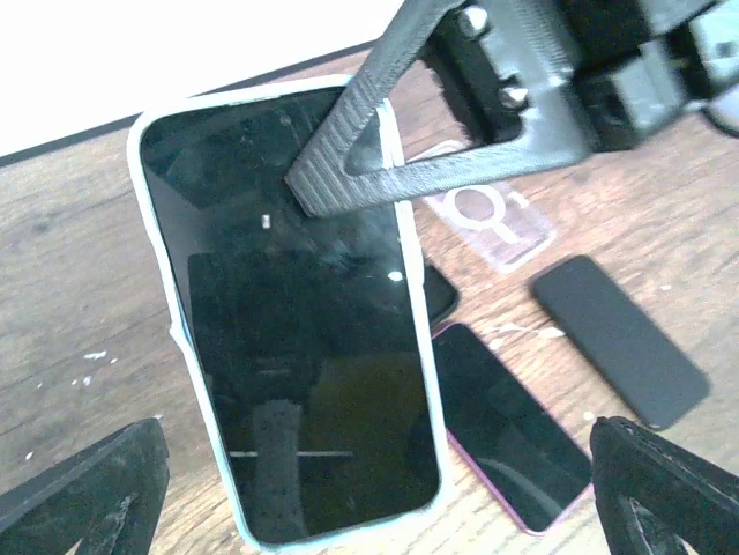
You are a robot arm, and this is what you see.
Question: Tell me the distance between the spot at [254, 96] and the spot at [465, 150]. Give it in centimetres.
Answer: 6.0 centimetres

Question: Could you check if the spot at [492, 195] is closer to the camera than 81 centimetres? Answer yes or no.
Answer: yes

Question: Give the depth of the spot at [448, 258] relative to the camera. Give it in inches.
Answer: 16.0 inches

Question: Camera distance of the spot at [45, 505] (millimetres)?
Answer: 62 millimetres

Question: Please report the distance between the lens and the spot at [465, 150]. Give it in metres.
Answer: 0.122 metres

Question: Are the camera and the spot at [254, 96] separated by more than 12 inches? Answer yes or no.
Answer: no

